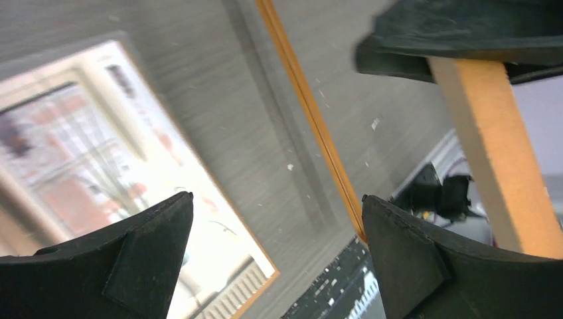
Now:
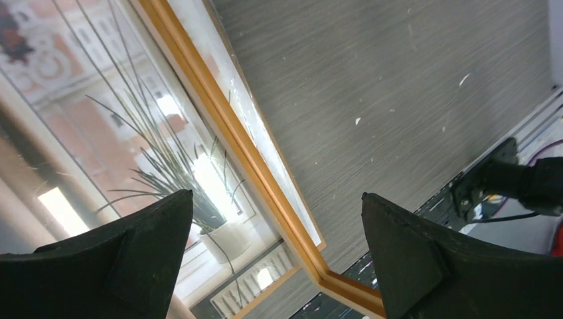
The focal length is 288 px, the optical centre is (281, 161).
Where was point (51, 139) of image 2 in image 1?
[44, 209]
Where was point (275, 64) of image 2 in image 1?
[216, 133]
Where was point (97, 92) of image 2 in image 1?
[79, 171]
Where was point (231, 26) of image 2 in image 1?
[178, 111]
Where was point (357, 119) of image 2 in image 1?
[289, 166]
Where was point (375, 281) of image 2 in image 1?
[331, 301]
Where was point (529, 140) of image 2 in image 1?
[445, 163]
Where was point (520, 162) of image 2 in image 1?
[443, 182]
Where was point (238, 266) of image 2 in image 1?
[202, 299]
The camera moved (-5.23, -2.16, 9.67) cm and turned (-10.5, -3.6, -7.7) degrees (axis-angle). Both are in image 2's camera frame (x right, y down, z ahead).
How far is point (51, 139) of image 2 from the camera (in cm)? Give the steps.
Match in image 1: (44, 209)
Lens distortion: small
Without the rotation = (44, 209) rotated by (10.5, 3.6, 7.7) degrees = (73, 126)
Shift in x = 73 − 51 = 22 px
Pixels from centre = 73 − 281 = -208 px
Depth = (focal length × move right − pixels from centre × move ahead) ÷ shift = (288 × (-5.23) − (-208) × 9.67) ÷ 22 = (-1506.24 − (-2011.36)) ÷ 22 = 505.12 ÷ 22 = 23.0 cm
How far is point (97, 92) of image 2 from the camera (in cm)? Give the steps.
Match in image 1: (79, 171)
Lens distortion: small
Without the rotation = (79, 171) rotated by (10.5, 3.6, 7.7) degrees = (105, 93)
Shift in x = 105 − 97 = 8 px, too small to triangulate
Estimated depth ≈ 24.4 cm
